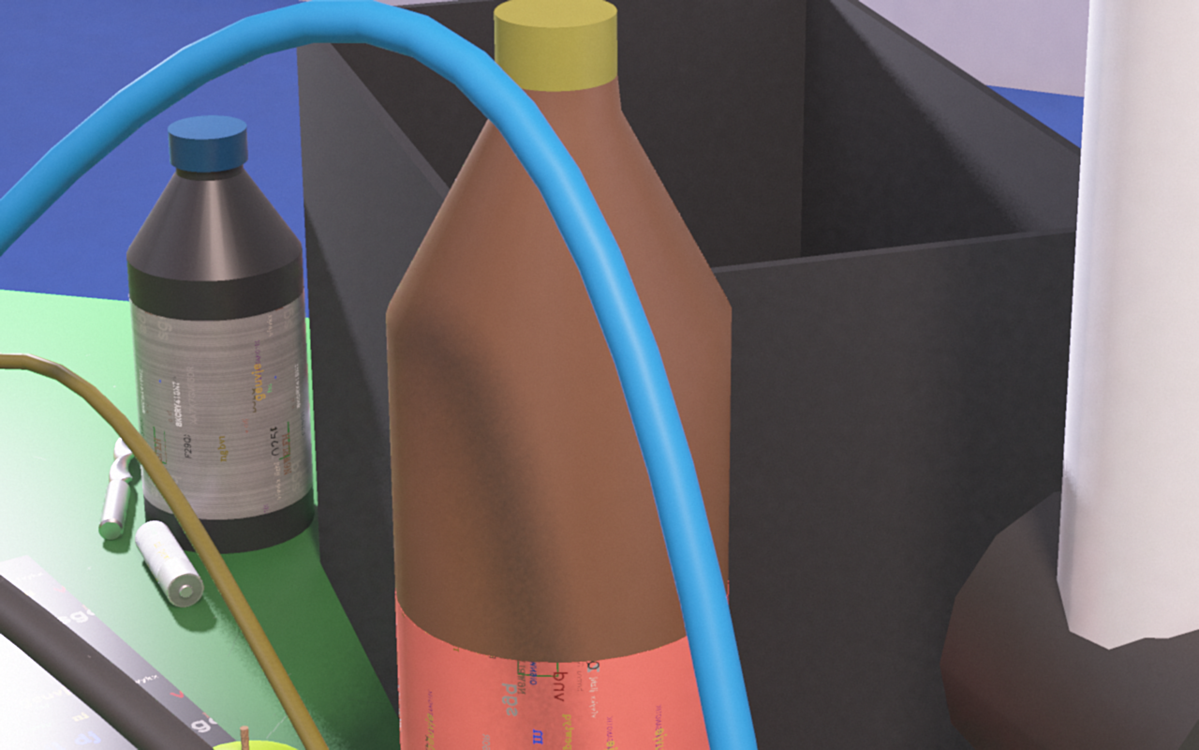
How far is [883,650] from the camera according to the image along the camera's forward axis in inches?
34.15

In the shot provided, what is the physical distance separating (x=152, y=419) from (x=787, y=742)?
36.4cm

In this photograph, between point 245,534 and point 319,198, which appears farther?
point 245,534

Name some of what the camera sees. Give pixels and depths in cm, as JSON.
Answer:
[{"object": "bottle", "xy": [222, 346], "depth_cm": 111.4}]

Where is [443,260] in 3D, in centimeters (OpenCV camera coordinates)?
(-3.8, -2.8, 72.0)

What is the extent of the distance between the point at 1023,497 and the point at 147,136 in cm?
319.3

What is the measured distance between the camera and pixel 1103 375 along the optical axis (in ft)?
2.25

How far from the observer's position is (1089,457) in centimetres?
69.5

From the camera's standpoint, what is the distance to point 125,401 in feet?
4.23

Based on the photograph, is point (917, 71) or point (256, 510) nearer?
point (917, 71)

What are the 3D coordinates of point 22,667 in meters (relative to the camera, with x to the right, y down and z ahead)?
(-0.206, 0.104, 1.041)

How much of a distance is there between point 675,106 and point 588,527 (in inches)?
16.33

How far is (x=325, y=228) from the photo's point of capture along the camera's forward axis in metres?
1.05

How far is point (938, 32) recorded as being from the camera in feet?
13.63

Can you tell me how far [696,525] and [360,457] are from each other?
0.46 m

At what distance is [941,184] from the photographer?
1.00m

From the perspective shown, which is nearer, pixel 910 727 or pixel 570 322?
pixel 570 322

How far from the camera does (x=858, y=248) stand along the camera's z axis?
3.565 ft
